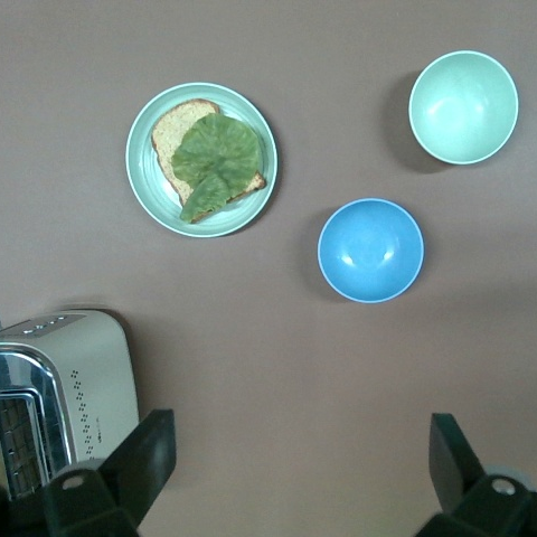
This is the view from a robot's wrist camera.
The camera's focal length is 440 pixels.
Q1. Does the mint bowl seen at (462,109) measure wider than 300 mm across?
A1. Nope.

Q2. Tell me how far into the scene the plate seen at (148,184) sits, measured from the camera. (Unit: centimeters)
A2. 58 cm.

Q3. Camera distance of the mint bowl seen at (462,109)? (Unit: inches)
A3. 23 in.

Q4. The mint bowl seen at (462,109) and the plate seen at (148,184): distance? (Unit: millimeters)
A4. 433 mm.

